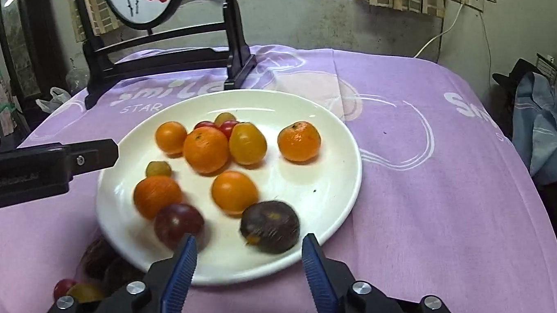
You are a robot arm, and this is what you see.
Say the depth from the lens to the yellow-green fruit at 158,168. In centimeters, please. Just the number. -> 23.3
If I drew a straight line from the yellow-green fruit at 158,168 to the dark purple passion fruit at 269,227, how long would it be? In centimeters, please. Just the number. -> 12.9
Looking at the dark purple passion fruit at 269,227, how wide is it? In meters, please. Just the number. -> 0.042
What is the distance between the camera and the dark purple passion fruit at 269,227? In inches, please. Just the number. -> 6.6
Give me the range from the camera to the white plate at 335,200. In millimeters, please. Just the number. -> 197
